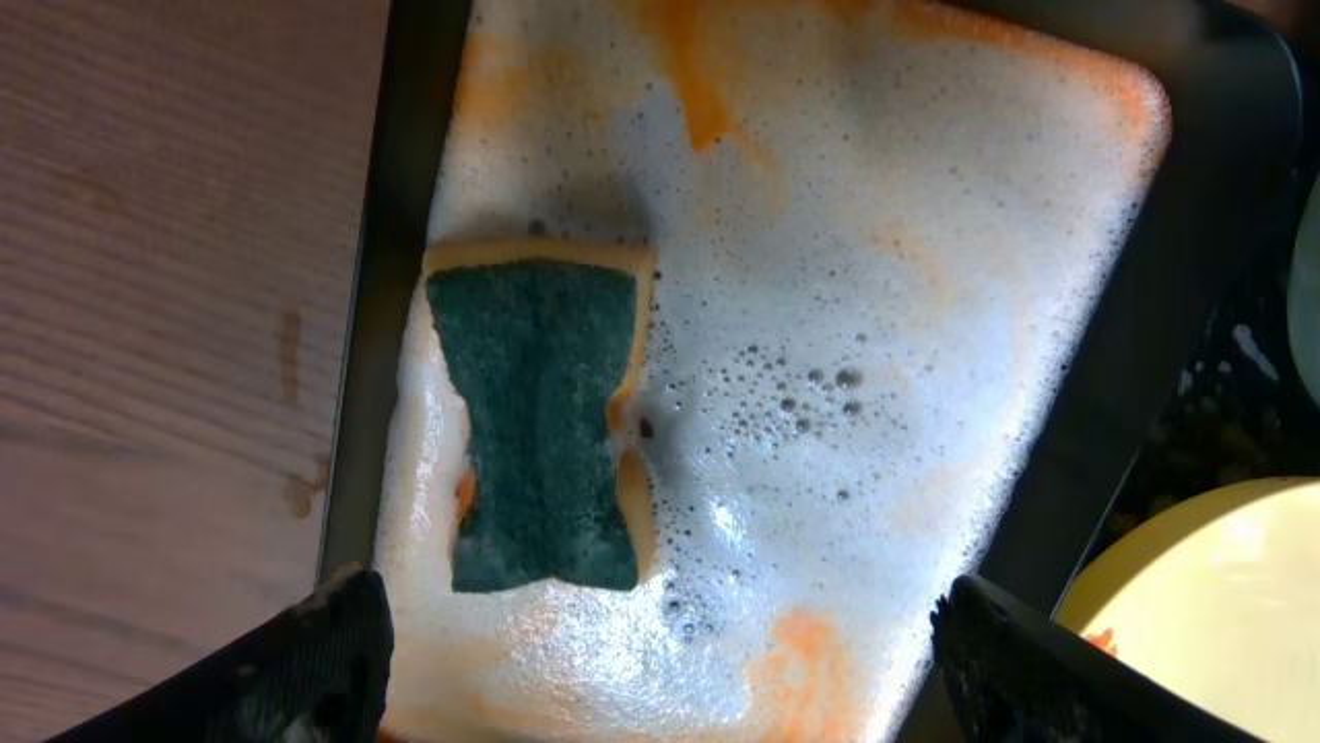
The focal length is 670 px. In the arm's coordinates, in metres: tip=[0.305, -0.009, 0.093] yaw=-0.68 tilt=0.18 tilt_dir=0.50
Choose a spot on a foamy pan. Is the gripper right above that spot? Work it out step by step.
Foamy pan: pixel (931, 246)
Spot straight below the gripper: (638, 392)
Gap right in the picture ≈ 0.078 m
Gap up in the picture ≈ 0.041 m
Picture right, in the arm's axes = (cos(yaw), sin(yaw)) = (cos(-0.68), sin(-0.68)) = (0.778, -0.629)
Picture up, in the arm's axes = (-sin(yaw), cos(yaw)) = (0.629, 0.778)
Move = gap right · picture right + gap up · picture up = 0.078 · (0.778, -0.629) + 0.041 · (0.629, 0.778) = (0.086, -0.017) m
Goal = tip + move = (0.305, -0.009) + (0.086, -0.017) = (0.391, -0.026) m
Distance to move = √(0.086² + (-0.017)²) = 0.088 m
Lined up (within 0.02 m)? 0.088 ≥ 0.02, so no
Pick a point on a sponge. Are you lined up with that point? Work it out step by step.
Sponge: pixel (541, 420)
Spot straight below the gripper: (638, 392)
Gap right in the picture ≈ -0.026 m
Gap up in the picture ≈ 0.000 m
Picture right, in the arm's axes = (cos(yaw), sin(yaw)) = (cos(-0.68), sin(-0.68)) = (0.778, -0.629)
Picture up, in the arm's axes = (-sin(yaw), cos(yaw)) = (0.629, 0.778)
Move = gap right · picture right + gap up · picture up = -0.026 · (0.778, -0.629) + 0.000 · (0.629, 0.778) = (-0.020, 0.016) m
Goal = tip + move = (0.305, -0.009) + (-0.020, 0.016) = (0.285, 0.007) m
Distance to move = √((-0.020)² + 0.016²) = 0.026 m
Lined up (within 0.02 m)? 0.026 ≥ 0.02, so no
